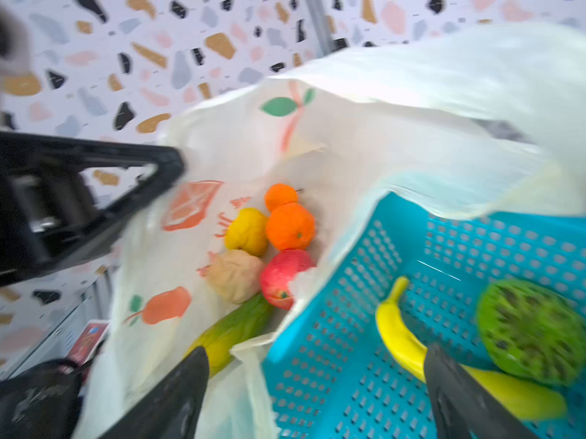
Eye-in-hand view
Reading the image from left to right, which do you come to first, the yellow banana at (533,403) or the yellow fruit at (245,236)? the yellow fruit
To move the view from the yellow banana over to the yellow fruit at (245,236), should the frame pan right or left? left
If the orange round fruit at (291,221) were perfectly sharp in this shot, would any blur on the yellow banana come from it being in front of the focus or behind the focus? in front of the focus
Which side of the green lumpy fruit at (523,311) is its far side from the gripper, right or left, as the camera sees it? right
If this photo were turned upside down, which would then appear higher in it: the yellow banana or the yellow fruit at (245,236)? the yellow banana
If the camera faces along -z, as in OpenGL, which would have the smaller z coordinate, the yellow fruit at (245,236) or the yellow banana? the yellow fruit
